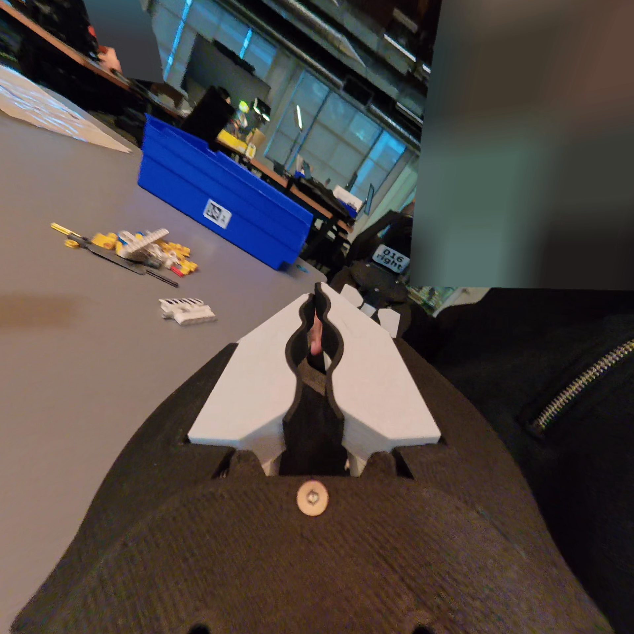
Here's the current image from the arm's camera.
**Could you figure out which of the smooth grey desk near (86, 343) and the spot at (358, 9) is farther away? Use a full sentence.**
Ranking the smooth grey desk near (86, 343) and the spot at (358, 9) by depth, the farther comes out as the spot at (358, 9).

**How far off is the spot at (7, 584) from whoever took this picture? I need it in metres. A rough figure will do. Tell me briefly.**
The spot at (7, 584) is at a depth of 0.1 metres.

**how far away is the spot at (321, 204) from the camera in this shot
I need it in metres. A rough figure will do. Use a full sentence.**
The range from the camera to the spot at (321, 204) is 1.6 metres.

